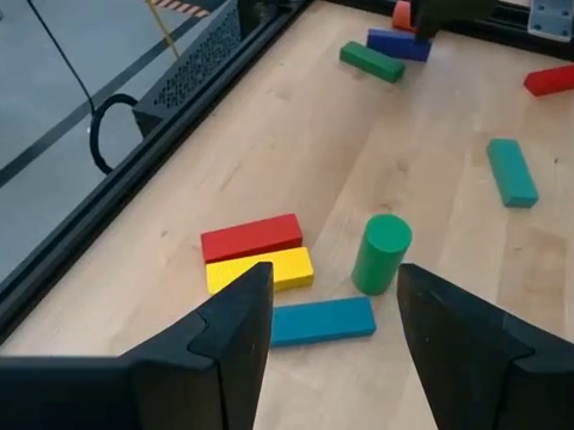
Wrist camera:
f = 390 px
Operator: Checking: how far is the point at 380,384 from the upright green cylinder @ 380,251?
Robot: 8.7 cm
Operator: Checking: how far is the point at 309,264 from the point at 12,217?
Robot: 149.3 cm
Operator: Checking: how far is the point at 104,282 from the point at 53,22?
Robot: 248.5 cm
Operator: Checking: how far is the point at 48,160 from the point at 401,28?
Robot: 153.1 cm
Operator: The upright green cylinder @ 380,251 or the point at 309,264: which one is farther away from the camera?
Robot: the point at 309,264
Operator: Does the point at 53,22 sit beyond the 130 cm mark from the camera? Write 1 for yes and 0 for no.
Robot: 1
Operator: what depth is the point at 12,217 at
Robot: 139.8 cm
